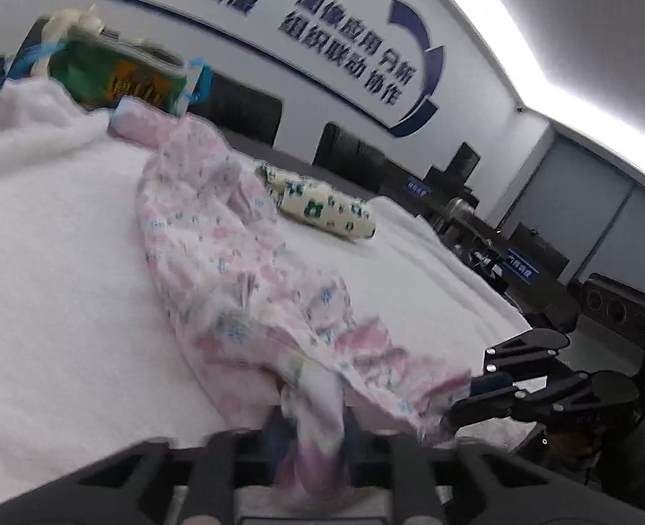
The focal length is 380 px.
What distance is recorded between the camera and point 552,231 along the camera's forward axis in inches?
154.50

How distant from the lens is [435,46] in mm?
3137

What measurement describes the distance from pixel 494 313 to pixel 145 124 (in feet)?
2.55

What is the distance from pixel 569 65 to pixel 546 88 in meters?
0.83

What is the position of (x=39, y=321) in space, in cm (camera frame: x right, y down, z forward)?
(-14.4, 2.4, 15.3)

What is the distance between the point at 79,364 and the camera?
5.79 inches

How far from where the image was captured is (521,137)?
162.22 inches

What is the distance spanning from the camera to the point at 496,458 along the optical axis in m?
0.08

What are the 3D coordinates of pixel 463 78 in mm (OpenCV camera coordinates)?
(1473, -2006, 3502)

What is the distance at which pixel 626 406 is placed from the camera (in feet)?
0.58

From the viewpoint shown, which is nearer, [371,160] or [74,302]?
[74,302]

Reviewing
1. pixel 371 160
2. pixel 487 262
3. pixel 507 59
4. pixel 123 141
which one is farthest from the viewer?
pixel 507 59

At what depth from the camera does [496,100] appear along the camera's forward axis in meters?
3.89

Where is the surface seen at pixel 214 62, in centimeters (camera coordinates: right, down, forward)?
(-74.4, -146.4, 238.3)

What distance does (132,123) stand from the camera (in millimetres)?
491

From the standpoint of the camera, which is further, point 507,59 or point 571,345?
point 507,59

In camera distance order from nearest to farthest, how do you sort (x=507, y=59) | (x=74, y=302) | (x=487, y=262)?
(x=74, y=302) < (x=487, y=262) < (x=507, y=59)

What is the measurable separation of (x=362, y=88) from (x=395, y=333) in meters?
3.19

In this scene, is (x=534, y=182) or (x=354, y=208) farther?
(x=534, y=182)

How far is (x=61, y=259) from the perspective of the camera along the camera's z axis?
20.3cm

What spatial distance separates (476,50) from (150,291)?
4.26 meters

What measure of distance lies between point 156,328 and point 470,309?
1.977 feet

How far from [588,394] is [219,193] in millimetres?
344
